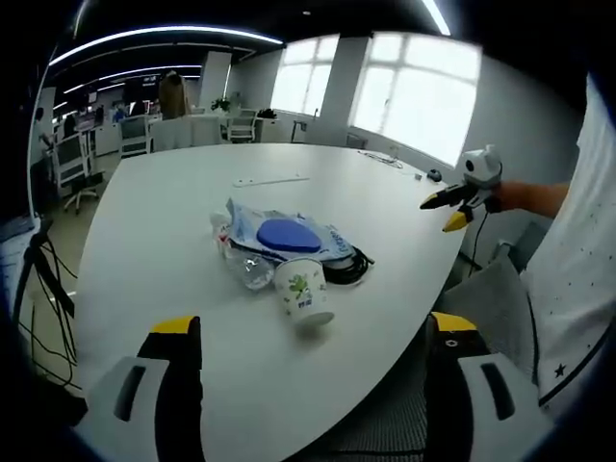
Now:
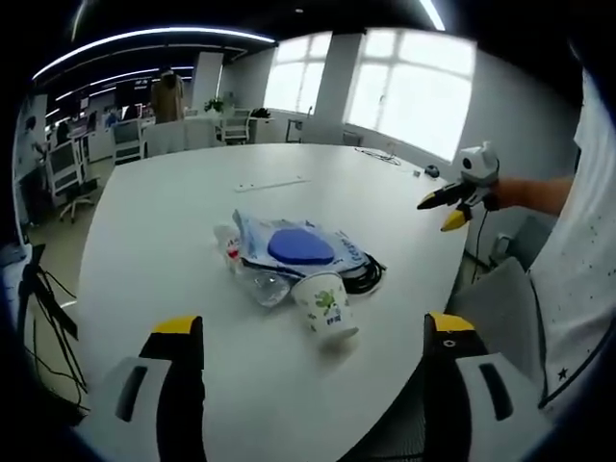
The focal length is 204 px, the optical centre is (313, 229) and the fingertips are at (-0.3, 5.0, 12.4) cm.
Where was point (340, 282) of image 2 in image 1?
[318, 268]
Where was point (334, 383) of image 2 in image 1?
[308, 368]
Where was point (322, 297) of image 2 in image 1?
[296, 282]
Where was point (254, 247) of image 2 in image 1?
[243, 232]
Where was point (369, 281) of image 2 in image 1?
[355, 272]
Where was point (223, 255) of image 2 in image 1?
[216, 240]
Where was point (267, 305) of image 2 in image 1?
[253, 288]
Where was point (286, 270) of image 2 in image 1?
[270, 255]
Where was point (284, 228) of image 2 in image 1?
[274, 218]
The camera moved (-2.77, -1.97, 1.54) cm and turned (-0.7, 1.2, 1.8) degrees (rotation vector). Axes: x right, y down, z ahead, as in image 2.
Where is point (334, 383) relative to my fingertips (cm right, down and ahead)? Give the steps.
In image 1: (308, 368)
Lens distortion: too large to triangulate
Estimated depth ≈ 19.0 cm
Right of the camera ≈ 2.4 cm
Down from the camera ≈ 18.4 cm
From the fingertips = (right, down, depth) − fingertips = (2.4, 18.4, 19.0) − (-0.3, 5.0, 12.4) = (2.7, 13.4, 6.6) cm
Would the fingertips close on that exact spot? no
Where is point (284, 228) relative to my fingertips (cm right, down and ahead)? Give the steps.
In image 1: (274, 218)
Lens distortion: small
Corrected for the turn = (274, 218) rotated by (0.7, -1.2, -1.8) degrees = (269, 217)
Disparity in x = 269 − 284 = -15 px
Pixels from centre = 269 − 313 = -44 px
Depth = (focal length × move right − pixels from centre × move ahead) ÷ disparity = (204 × (-2.77) − (-44) × 1.54) ÷ (-15) = (-565.08 − (-67.76)) ÷ (-15) = -497.32 ÷ (-15) = 33.2 cm
Right of the camera = (x − centre x) × depth ÷ focal length = (284 − 313) × 33.2 ÷ 204 = -4.7 cm
Down from the camera = (y − centre y) × depth ÷ focal length = (228 − 229) × 33.2 ÷ 204 = -0.2 cm
From the fingertips = (right, down, depth) − fingertips = (-4.7, -0.2, 33.2) − (-0.3, 5.0, 12.4) = (-4.4, -5.2, 20.8) cm
Would the fingertips close on that exact spot? no
